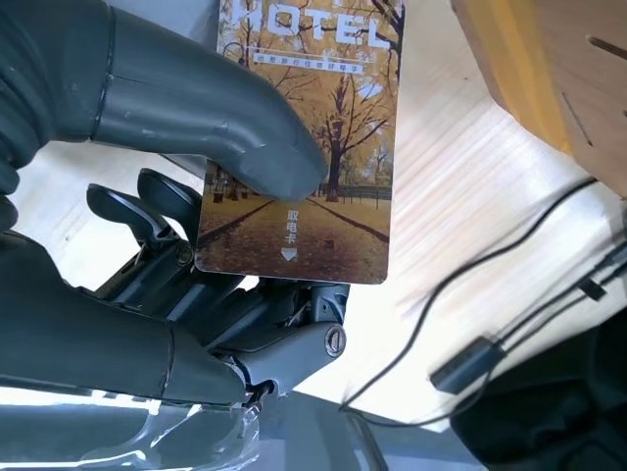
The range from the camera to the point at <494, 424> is 0.45 meters.
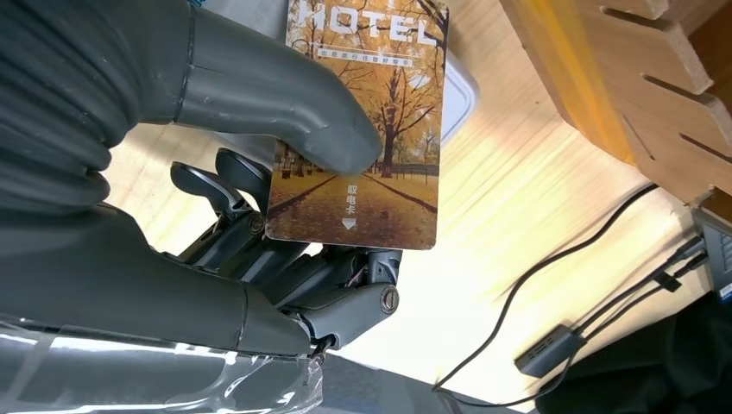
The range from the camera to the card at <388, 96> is 0.13 meters.
